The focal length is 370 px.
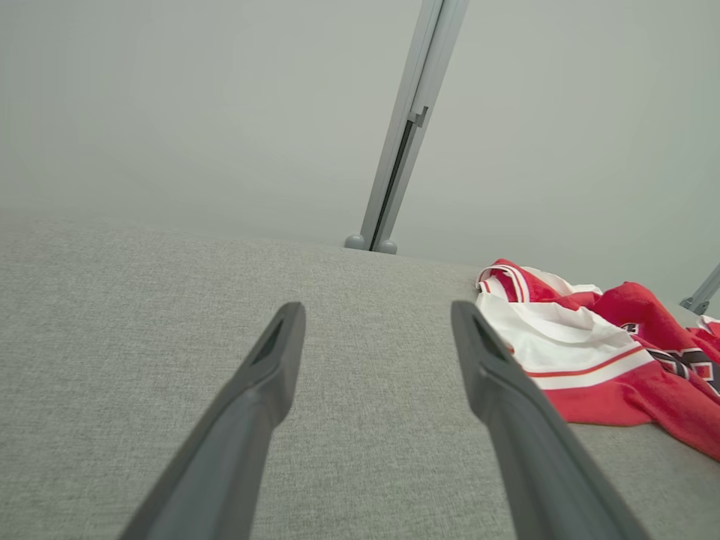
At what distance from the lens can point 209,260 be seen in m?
0.332

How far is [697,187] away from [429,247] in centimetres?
67.3

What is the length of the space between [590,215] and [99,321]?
0.923 metres

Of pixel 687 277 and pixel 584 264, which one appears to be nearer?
pixel 584 264

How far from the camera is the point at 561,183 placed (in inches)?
30.33

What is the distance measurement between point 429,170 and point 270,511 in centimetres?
65.9

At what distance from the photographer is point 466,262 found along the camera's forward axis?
0.842 m

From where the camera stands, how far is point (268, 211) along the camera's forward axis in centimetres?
71.9

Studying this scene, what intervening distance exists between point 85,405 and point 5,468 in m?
0.038

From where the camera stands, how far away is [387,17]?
578mm

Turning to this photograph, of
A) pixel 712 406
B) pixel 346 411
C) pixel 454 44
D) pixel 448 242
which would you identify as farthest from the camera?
pixel 448 242

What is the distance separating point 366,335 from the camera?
27.7 centimetres

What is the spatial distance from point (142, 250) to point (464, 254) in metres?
0.664

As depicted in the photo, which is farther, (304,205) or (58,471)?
(304,205)

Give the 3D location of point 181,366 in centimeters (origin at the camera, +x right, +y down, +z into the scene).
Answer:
(-10.3, 5.6, 21.8)

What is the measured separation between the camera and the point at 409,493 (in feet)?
0.588

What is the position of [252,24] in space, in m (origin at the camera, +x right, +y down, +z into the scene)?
(-0.157, -0.359, 0.560)

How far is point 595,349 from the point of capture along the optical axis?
0.281 meters

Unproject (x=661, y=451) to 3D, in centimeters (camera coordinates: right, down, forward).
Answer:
(21.6, 13.0, 23.9)

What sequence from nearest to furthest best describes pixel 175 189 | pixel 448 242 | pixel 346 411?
pixel 346 411, pixel 175 189, pixel 448 242

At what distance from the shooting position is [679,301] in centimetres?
102.7

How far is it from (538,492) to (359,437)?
0.159 m

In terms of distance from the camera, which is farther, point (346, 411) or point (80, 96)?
point (80, 96)
